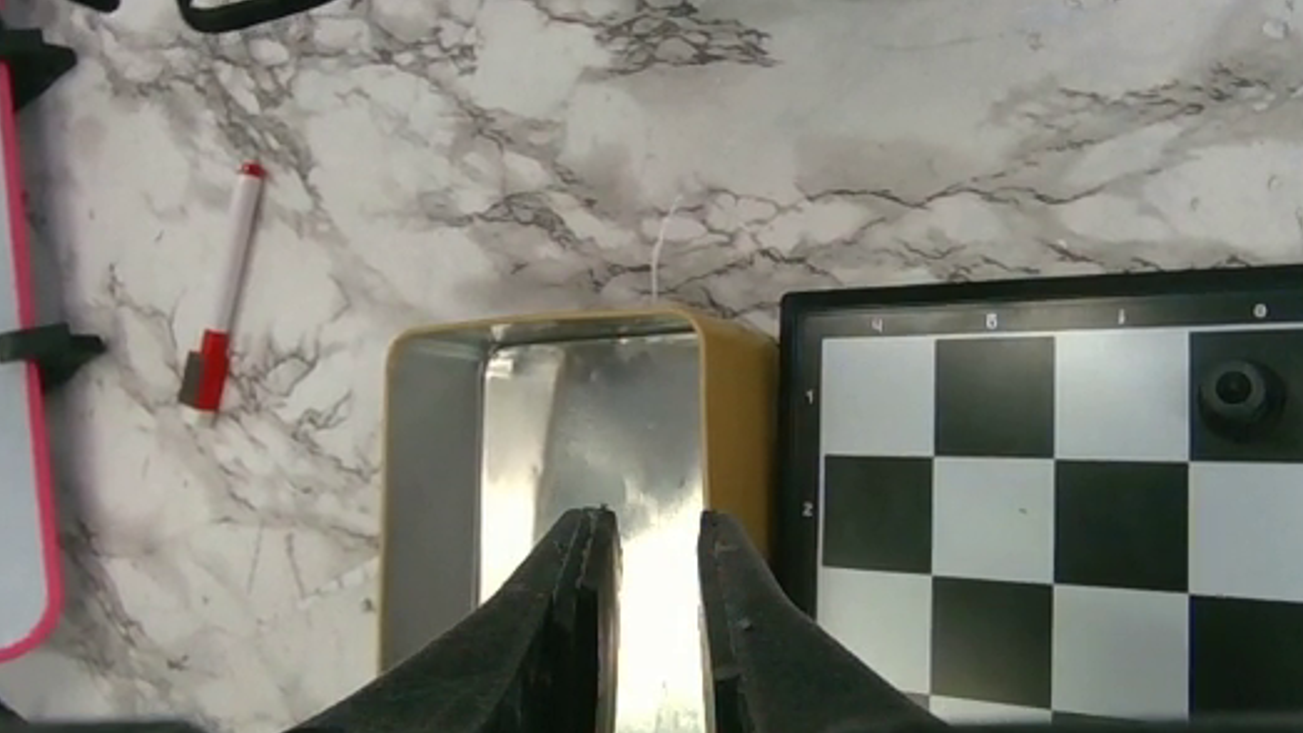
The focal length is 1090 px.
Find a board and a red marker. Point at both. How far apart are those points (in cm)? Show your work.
Board: pixel (1080, 562), depth ≈ 27.1 cm
Red marker: pixel (208, 362), depth ≈ 45.1 cm
Gap across the image ≈ 30.5 cm
Depth gap = 45.1 − 27.1 = 18.0 cm
Distance = √(gap across the image² + depth gap²) = √(30.5² + 18.0²) = 35.4 cm
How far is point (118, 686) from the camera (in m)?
0.479
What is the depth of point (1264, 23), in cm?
27.4
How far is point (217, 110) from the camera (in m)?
0.472
